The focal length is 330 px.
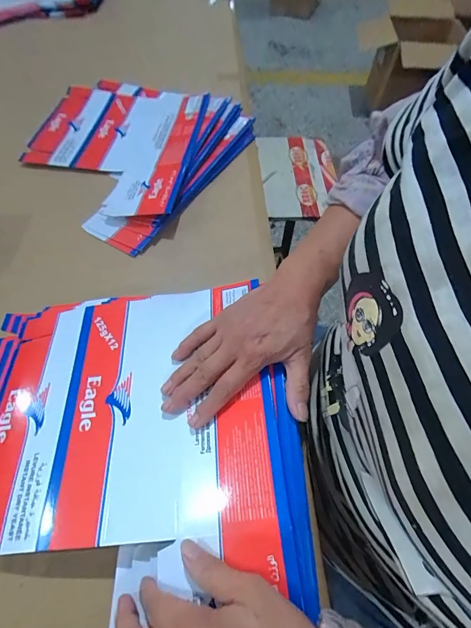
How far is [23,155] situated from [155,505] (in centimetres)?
61.2

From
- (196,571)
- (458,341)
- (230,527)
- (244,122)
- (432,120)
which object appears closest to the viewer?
(458,341)

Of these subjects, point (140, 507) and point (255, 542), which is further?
point (140, 507)

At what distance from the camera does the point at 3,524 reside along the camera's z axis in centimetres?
28.3

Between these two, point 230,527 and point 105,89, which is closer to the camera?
point 230,527

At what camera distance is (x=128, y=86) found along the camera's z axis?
706 millimetres

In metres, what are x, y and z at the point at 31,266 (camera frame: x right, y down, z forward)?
(-0.296, -0.068, 0.487)

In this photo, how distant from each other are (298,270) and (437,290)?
0.546 feet

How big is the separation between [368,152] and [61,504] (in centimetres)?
43.4

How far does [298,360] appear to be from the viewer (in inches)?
11.59

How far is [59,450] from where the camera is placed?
1.008 feet

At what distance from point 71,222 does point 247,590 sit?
19.89 inches

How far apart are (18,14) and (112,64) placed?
2.575 feet

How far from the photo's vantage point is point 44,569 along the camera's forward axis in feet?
0.952

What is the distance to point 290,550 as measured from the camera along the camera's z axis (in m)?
0.234

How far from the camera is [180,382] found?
31.3 cm

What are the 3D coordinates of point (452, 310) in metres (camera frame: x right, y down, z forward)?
(0.095, -0.001, 0.147)

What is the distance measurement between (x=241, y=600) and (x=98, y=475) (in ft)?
0.505

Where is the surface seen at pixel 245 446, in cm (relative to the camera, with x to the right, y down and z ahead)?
(0.8, 10.9, 27.6)

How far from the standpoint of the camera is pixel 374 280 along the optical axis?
0.175m

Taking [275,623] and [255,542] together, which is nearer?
[275,623]

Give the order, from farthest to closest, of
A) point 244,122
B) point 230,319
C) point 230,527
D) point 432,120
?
point 244,122 > point 230,319 > point 230,527 > point 432,120

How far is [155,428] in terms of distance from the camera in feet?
1.007
